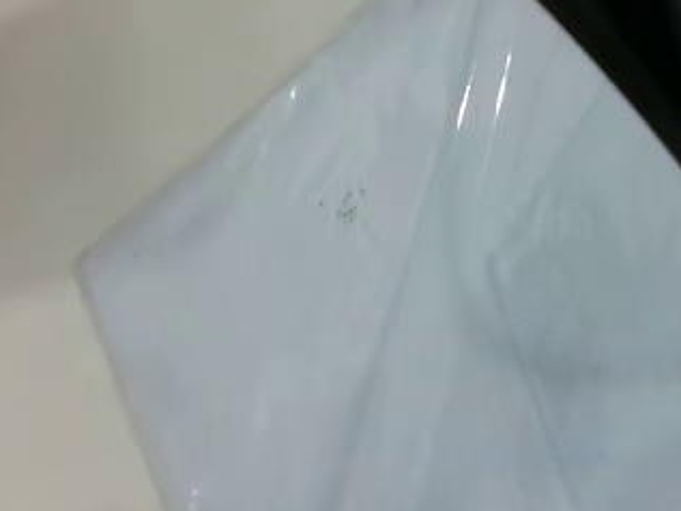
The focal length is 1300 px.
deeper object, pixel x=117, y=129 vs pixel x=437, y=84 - pixel x=117, y=129
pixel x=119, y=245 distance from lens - 396 millimeters
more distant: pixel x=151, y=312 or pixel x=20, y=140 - pixel x=20, y=140
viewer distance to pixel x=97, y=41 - 440 millimeters
